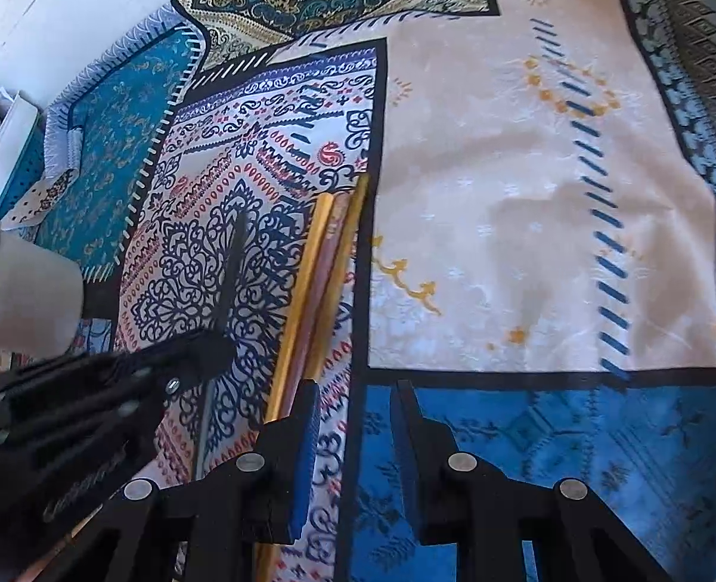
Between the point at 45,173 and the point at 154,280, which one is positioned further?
the point at 45,173

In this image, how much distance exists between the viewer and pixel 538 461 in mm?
114

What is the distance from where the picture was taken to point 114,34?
0.242 m

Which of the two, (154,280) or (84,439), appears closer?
(84,439)

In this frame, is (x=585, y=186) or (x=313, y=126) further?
(x=313, y=126)

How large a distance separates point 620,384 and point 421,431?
8.5 centimetres

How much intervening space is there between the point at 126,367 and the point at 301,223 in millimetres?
101

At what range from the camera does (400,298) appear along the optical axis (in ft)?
0.478

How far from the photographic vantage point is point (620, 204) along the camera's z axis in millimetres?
124

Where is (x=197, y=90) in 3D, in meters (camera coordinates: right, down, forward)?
(-0.126, -0.160, 0.241)

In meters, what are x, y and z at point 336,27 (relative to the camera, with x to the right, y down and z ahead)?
(-0.014, -0.182, 0.207)

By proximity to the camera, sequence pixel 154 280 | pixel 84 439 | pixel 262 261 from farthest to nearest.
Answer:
pixel 154 280, pixel 262 261, pixel 84 439

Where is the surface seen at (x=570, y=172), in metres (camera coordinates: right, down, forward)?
(0.093, -0.052, 0.136)

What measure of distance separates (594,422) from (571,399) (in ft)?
0.045

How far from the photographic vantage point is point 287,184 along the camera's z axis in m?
0.183

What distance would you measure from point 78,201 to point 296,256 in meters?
0.270

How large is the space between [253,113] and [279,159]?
0.170 feet

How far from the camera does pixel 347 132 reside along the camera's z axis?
0.179 metres

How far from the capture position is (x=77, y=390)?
119 mm

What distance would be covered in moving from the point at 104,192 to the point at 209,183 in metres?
0.140

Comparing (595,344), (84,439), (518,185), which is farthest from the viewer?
(518,185)

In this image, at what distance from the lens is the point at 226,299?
176 mm

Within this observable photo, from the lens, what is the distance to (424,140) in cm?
16.2
